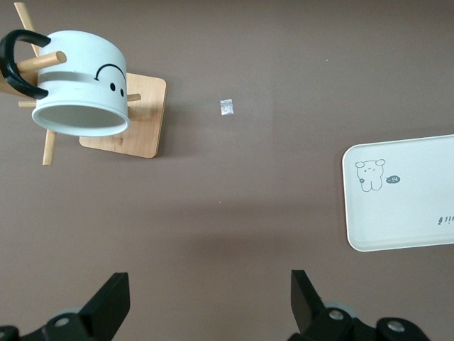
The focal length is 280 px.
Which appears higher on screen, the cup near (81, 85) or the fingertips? the cup near (81, 85)
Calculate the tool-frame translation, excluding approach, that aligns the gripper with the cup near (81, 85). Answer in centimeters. 13 left, then 14 up
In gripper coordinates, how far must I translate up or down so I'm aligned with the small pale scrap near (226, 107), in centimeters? 16 up
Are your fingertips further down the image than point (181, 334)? no
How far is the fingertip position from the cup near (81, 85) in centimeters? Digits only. 23
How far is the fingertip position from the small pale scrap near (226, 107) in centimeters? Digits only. 43
